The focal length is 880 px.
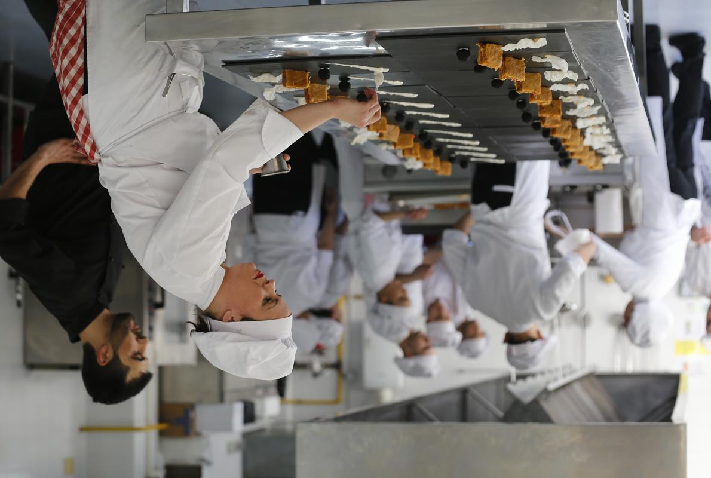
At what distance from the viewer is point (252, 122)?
6.06ft

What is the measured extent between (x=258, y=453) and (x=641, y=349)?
365cm

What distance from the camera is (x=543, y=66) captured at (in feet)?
6.64

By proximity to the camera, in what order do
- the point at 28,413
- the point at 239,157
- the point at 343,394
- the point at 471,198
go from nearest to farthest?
the point at 239,157 → the point at 471,198 → the point at 28,413 → the point at 343,394

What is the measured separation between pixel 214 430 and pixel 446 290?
6.68ft

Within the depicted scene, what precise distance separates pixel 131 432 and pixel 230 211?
13.4ft

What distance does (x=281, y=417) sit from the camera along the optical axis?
8.87m

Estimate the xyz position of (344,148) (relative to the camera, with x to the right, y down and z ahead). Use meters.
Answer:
(-0.06, -0.46, 4.42)

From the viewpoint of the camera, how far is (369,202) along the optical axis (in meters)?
4.79

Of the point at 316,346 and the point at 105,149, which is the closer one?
the point at 105,149

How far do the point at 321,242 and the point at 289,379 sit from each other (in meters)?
3.93

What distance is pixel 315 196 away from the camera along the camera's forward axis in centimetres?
486

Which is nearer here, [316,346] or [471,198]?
[471,198]

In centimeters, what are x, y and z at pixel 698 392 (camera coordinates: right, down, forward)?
(268, 120, 684)

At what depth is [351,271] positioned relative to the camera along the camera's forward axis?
545cm

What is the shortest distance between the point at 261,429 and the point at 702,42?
16.7ft

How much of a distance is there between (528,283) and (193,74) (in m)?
2.40

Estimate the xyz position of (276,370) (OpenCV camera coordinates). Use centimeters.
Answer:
(-18, 30, 202)

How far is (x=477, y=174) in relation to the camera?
3.92 m

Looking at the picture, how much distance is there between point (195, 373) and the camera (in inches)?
244

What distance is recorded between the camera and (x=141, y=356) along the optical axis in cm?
301

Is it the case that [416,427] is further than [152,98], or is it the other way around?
[416,427]

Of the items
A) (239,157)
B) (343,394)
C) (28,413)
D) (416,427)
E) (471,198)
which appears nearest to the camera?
(239,157)
